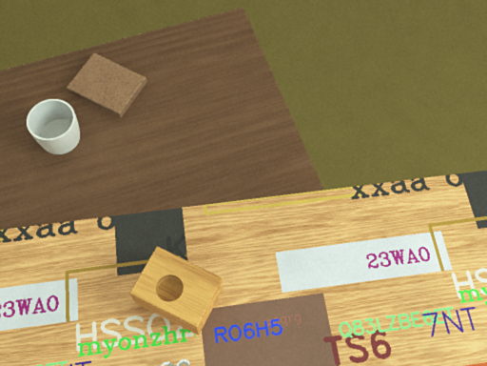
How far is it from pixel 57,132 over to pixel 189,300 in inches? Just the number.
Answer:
9
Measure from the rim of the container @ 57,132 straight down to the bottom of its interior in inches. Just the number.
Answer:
1
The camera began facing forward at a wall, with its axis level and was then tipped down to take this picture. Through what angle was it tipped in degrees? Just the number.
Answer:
65
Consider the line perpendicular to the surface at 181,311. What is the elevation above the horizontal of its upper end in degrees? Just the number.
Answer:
90
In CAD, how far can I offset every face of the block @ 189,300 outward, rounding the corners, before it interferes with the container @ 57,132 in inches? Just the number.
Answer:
5
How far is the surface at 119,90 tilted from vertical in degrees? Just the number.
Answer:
90
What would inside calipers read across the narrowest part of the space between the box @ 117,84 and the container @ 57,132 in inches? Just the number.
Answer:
1
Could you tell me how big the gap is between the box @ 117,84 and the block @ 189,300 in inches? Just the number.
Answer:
6
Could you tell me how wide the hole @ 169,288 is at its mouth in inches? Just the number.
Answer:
1
